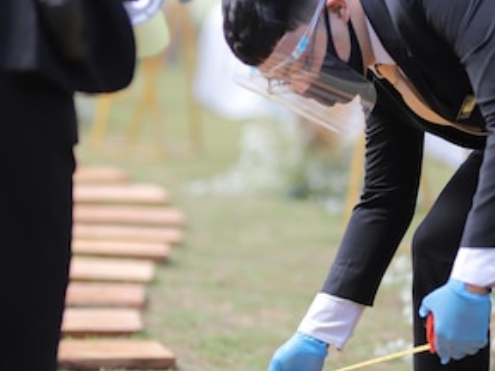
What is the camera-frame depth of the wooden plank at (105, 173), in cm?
1375.8
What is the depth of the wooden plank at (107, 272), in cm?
987.5
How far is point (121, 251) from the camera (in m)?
10.609
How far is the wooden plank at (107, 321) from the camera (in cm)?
836.7
